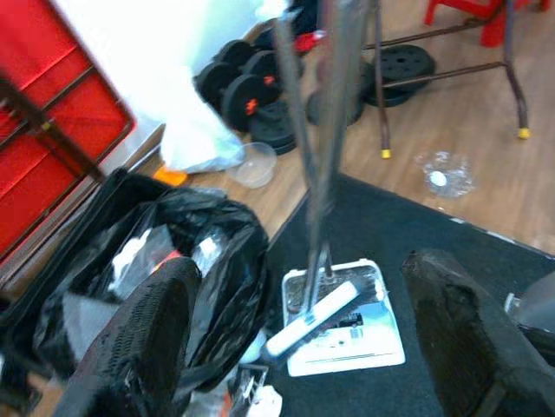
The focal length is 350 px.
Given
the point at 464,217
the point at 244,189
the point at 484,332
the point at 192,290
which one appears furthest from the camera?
the point at 244,189

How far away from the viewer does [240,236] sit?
75.0 centimetres

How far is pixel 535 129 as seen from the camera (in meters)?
1.031

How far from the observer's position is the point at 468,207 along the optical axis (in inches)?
36.72

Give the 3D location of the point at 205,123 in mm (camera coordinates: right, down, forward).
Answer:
(-237, -259, 1078)

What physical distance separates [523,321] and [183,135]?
0.966 m

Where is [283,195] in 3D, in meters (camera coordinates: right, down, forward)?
(0.005, -0.038, 1.062)

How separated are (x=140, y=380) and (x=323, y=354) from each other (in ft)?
2.592

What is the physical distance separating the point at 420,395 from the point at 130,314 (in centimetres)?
80.1

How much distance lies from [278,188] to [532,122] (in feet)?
2.593

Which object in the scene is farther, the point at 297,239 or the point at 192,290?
the point at 297,239

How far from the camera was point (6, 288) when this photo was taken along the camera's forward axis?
2.911 ft

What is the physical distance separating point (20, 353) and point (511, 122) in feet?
4.512

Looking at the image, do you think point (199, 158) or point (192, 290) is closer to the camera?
point (192, 290)

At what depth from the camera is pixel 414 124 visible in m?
1.127

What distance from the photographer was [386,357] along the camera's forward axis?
75.8 cm

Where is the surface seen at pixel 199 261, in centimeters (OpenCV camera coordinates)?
(-18.7, 12.2, 79.7)

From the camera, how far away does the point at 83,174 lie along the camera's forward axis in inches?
38.04

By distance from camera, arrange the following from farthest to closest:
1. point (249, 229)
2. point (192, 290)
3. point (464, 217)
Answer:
point (464, 217)
point (249, 229)
point (192, 290)

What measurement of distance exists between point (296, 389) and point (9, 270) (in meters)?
0.777

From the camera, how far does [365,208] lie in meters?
0.979

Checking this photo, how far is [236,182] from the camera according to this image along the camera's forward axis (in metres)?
1.127
